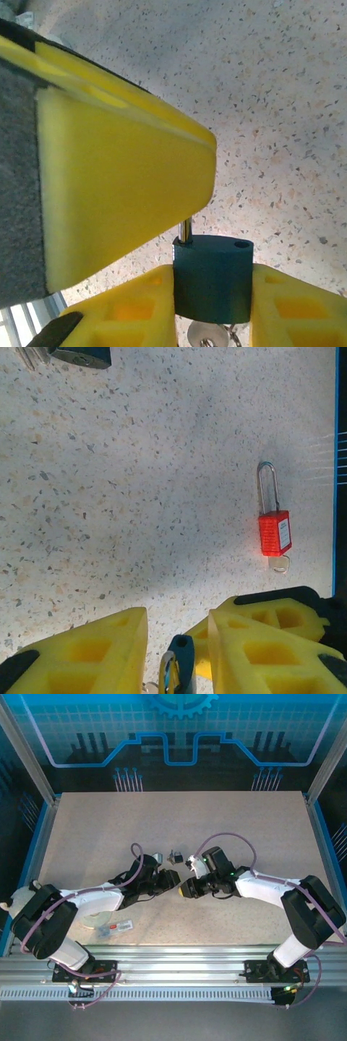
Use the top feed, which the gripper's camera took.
check: width of the dark teal padlock at x=213, y=285 < 10 millimeters?
Options: No | Yes
=> No
How far away from the viewer does the dark teal padlock at x=213, y=285 sit?
Options: 54 millimeters | 24 millimeters | 36 millimeters | 82 millimeters
=> 82 millimeters
